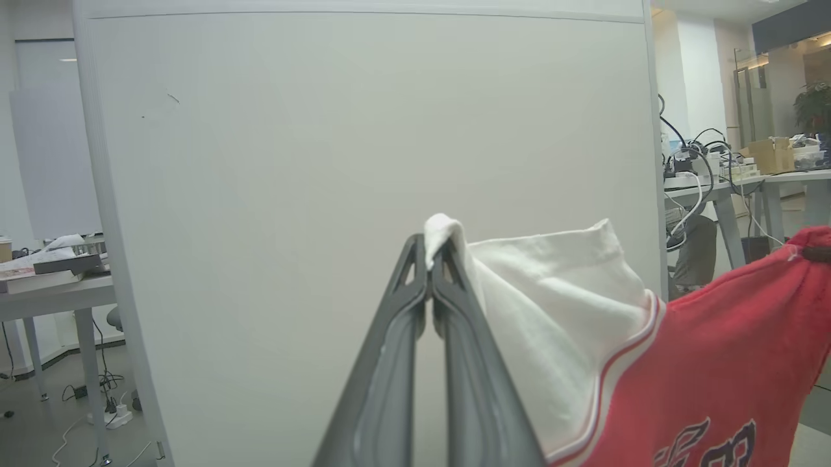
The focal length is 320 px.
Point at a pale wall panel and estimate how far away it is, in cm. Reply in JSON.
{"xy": [324, 161], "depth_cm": 52.8}
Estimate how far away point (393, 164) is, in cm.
55.0
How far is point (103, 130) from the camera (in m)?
0.453
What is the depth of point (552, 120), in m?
0.604
